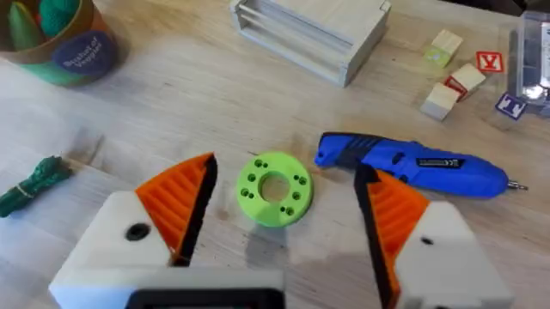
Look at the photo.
lens-to-green disc near <274, 188> distance - 378 millimeters
range the green disc near <274, 188> to pixel <332, 101> - 141 millimeters
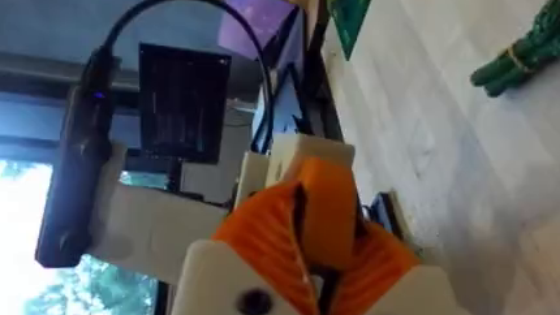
lens-to-pixel <548, 8> distance - 274 millimeters
range pixel <535, 25> to pixel <548, 8> - 14 millimeters
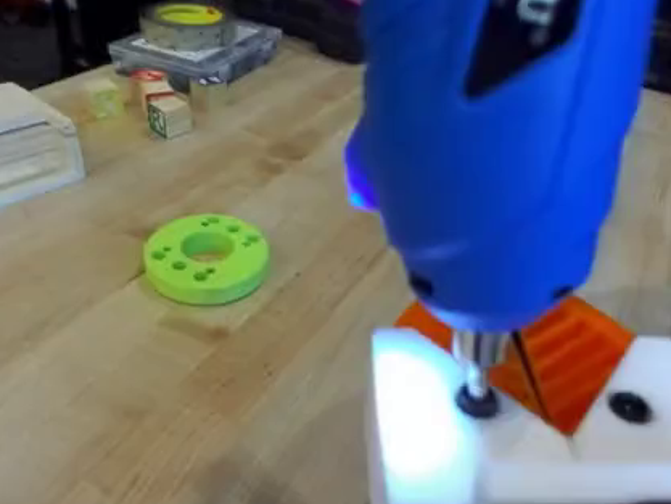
lens-to-green disc near <208, 260> distance - 439 millimeters
range pixel <214, 433> to the green disc near <208, 260> - 150 millimeters
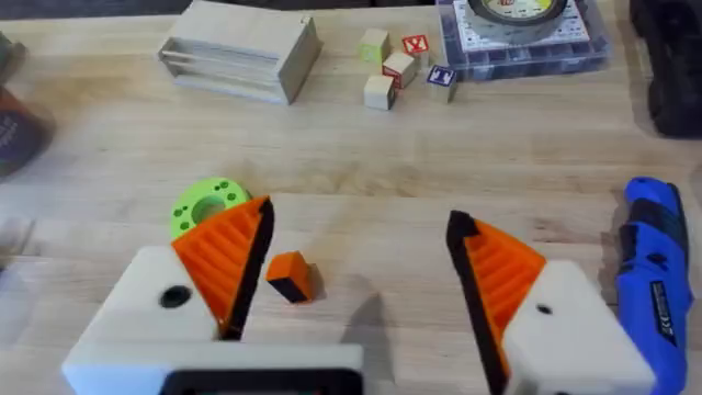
lens-to-pixel <332, 196> distance - 447 millimeters
range pixel <376, 365> to the blue screwdriver near <649, 269> - 246 millimeters
